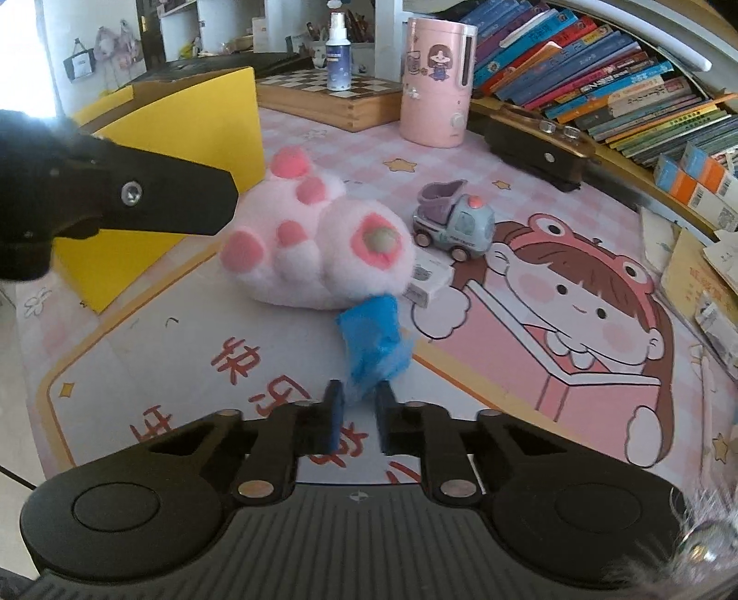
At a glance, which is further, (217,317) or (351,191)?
(351,191)

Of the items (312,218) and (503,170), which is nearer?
(312,218)

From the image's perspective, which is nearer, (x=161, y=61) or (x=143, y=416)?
(x=143, y=416)

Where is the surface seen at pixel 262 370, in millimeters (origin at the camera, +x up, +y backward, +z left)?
(-35, -183, 51)

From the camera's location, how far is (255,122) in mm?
277

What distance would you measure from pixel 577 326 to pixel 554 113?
395 mm

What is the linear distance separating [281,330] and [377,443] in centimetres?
8.7

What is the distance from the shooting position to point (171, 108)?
195 millimetres

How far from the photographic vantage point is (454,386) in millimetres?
177

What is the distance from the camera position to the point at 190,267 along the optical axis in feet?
0.784

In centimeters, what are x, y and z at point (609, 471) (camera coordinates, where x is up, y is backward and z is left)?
(-3.5, -5.2, -5.3)

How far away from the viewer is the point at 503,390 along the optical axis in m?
0.174

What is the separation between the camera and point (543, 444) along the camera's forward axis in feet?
0.232

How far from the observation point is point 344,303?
0.181 meters

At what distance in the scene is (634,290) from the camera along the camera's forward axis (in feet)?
0.740

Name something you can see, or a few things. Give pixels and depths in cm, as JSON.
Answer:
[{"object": "pink plush paw", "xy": [318, 249], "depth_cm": 16.2}, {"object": "printed desk mat", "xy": [152, 341], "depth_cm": 19.3}, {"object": "toy truck", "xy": [455, 226], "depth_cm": 22.8}, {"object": "blue crumpled wrapper", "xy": [375, 336], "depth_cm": 15.0}, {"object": "small white box", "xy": [428, 279], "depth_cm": 21.2}]

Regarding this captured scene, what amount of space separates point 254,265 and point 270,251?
0.034ft

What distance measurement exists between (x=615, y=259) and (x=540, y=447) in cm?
27.8
